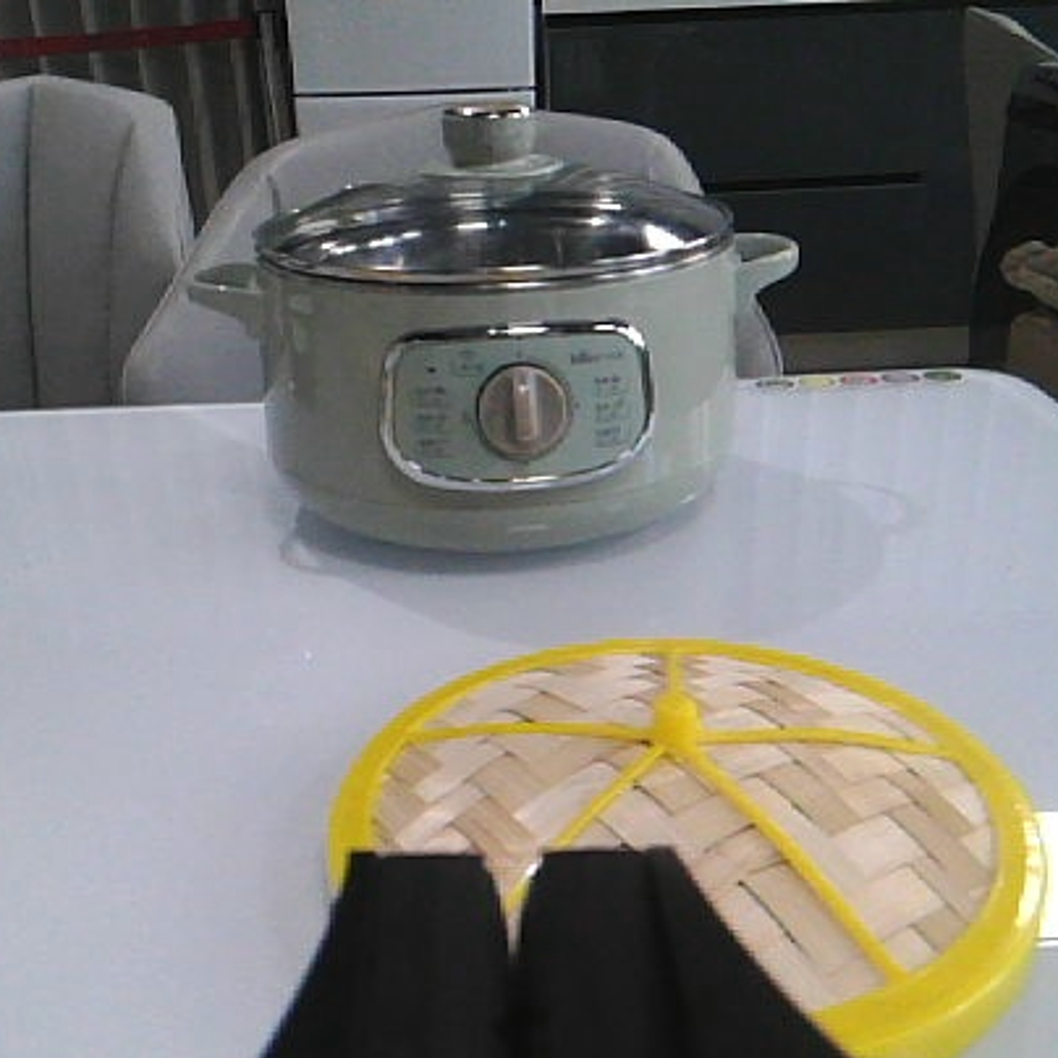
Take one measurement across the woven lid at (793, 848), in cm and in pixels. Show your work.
Actual size ~ 21.4 cm
Edges: (415, 707), (1034, 938)
Size in the image = sqrt((1034 - 415)**2 + (938 - 707)**2) = 661 px
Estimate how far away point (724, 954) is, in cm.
9.4
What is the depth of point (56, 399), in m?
1.520
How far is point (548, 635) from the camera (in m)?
0.558
